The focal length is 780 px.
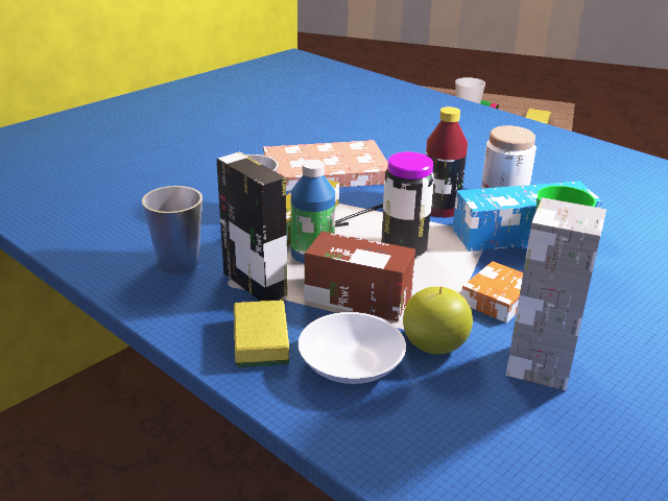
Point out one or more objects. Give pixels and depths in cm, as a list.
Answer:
- box (253, 225): 97.2 cm
- bowl (352, 347): 93.5 cm

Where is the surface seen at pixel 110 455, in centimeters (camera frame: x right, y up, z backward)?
(-47.8, -43.8, -165.9)

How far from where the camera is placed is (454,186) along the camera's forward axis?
120.8 cm

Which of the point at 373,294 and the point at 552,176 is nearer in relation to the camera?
the point at 373,294

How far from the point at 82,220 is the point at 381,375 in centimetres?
59.0

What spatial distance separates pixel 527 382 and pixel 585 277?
15.6 cm

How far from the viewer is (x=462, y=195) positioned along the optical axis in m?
1.150

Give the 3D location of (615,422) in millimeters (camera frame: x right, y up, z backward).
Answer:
(303, -185, -837)

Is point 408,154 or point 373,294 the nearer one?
point 373,294

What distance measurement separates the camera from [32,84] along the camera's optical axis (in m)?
1.537

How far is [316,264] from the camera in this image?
0.988 m

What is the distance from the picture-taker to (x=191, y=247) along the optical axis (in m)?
1.062

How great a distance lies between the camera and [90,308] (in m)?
1.024

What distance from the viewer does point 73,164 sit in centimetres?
138.0

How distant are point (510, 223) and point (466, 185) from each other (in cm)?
22.0

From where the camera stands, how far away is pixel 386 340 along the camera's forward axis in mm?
928

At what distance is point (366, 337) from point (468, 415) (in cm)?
16.3
